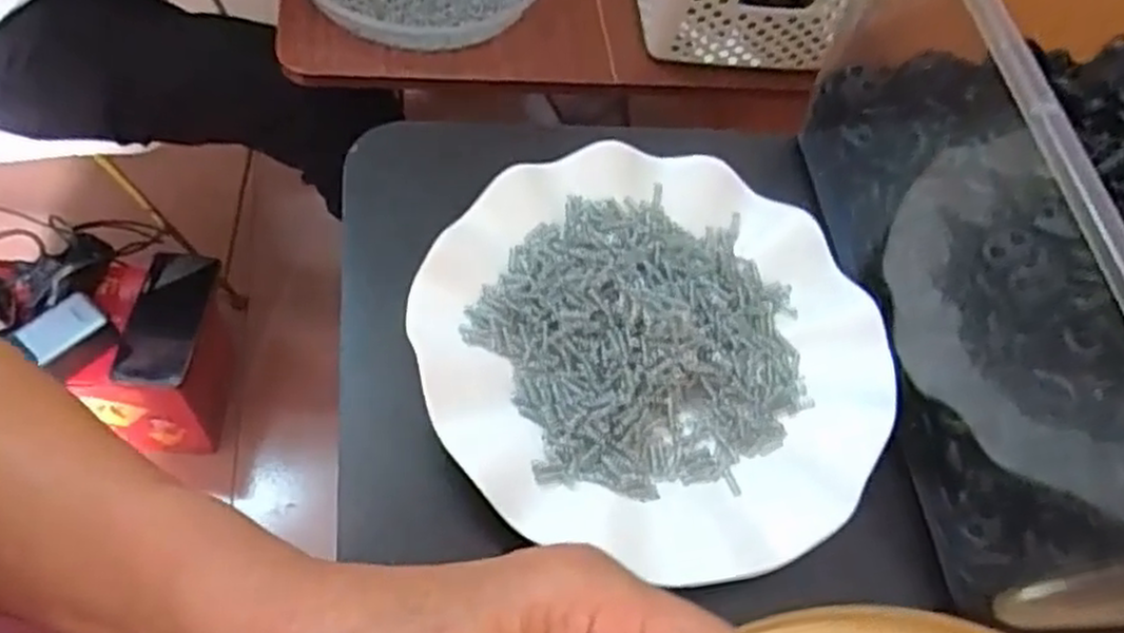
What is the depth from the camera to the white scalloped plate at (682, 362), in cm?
31.9
